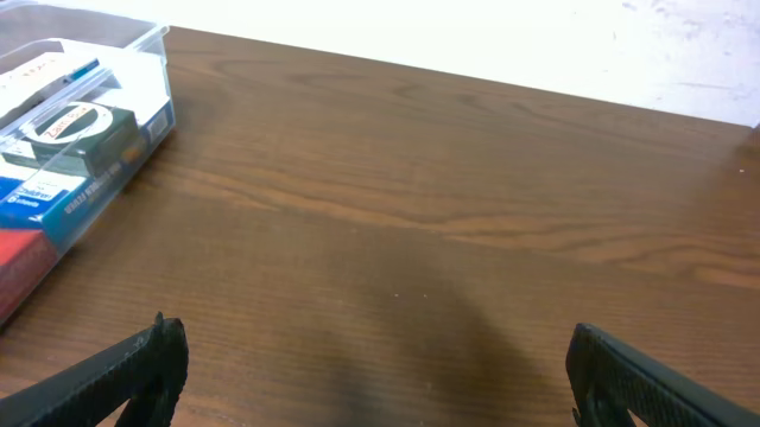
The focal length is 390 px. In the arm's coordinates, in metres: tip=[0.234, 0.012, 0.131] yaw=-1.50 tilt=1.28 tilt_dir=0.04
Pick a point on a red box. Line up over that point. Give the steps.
Red box: at (27, 250)
Where the gripper would land: below the picture
Error right in the picture ≈ -0.203 m
Error up in the picture ≈ 0.110 m
Picture right, in the arm's axes = (cos(yaw), sin(yaw)) = (cos(-1.50), sin(-1.50)) = (0.071, -0.997)
Picture up, in the arm's axes = (-sin(yaw), cos(yaw)) = (0.997, 0.071)
Move = error right × picture right + error up × picture up = -0.203 × (0.071, -0.997) + 0.110 × (0.997, 0.071) = (0.095, 0.210) m
Target = tip + move = (0.234, 0.012) + (0.095, 0.210) = (0.329, 0.222) m
Length of the move = √(0.095² + 0.210²) = 0.230 m
Already lined up (within 0.02 m)? 0.230 ≥ 0.02, so no
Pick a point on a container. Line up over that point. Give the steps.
Container: at (86, 95)
Where the gripper would land: below the picture
Error right in the picture ≈ -0.243 m
Error up in the picture ≈ 0.262 m
Picture right, in the arm's axes = (cos(yaw), sin(yaw)) = (cos(-1.50), sin(-1.50)) = (0.071, -0.997)
Picture up, in the arm's axes = (-sin(yaw), cos(yaw)) = (0.997, 0.071)
Move = error right × picture right + error up × picture up = -0.243 × (0.071, -0.997) + 0.262 × (0.997, 0.071) = (0.244, 0.261) m
Target = tip + move = (0.234, 0.012) + (0.244, 0.261) = (0.478, 0.273) m
Length of the move = √(0.244² + 0.261²) = 0.357 m
Already lined up (within 0.02 m)? 0.357 ≥ 0.02, so no
